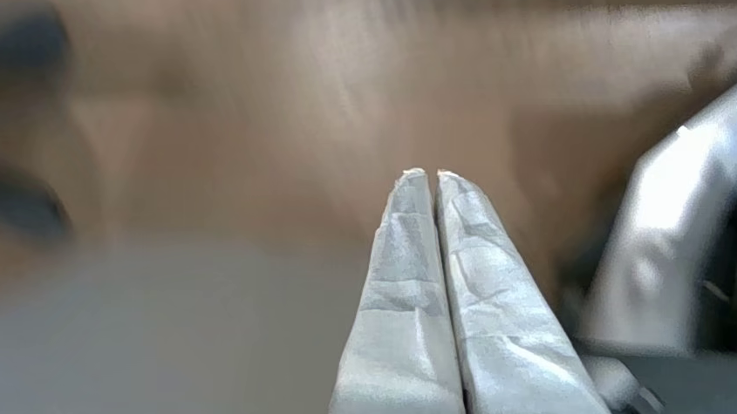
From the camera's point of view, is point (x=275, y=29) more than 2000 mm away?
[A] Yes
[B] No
B
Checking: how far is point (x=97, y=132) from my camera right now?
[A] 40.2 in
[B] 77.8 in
A
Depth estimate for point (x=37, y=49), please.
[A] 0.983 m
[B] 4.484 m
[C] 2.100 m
A
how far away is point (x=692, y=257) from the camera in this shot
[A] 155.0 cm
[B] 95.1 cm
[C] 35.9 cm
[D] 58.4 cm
D
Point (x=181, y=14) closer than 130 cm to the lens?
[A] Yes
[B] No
A
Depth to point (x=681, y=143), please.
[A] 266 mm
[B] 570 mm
B
